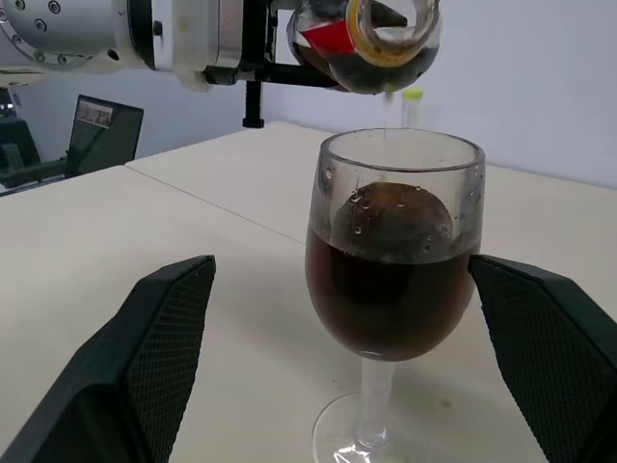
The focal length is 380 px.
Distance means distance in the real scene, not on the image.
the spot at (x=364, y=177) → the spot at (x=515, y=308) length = 0.060 m
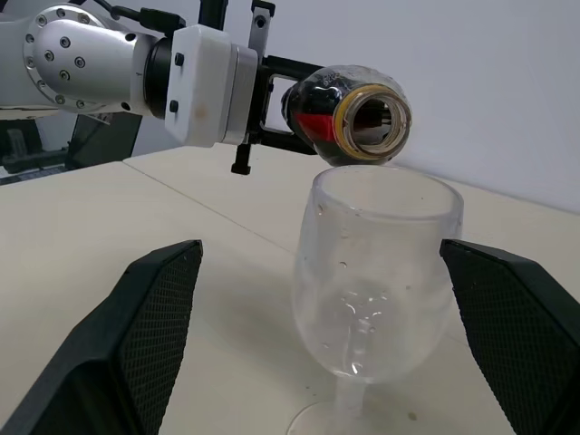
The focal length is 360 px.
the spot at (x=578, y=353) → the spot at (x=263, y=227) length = 0.420 m
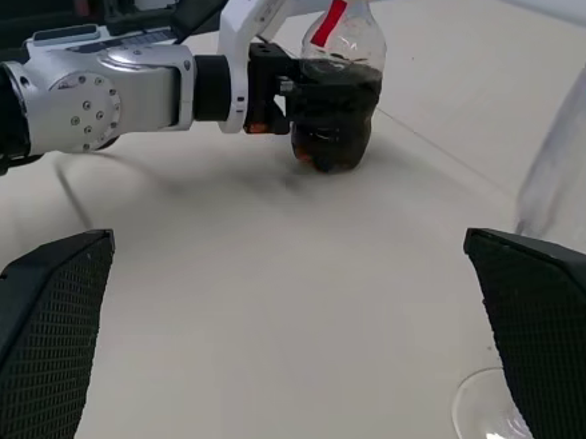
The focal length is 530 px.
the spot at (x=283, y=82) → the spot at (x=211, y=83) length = 0.053 m
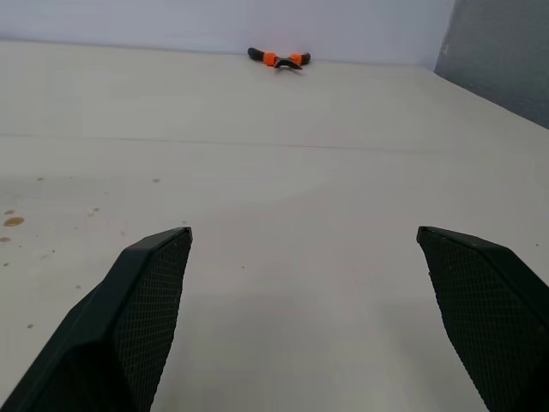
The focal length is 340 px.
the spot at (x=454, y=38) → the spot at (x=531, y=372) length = 0.711 m
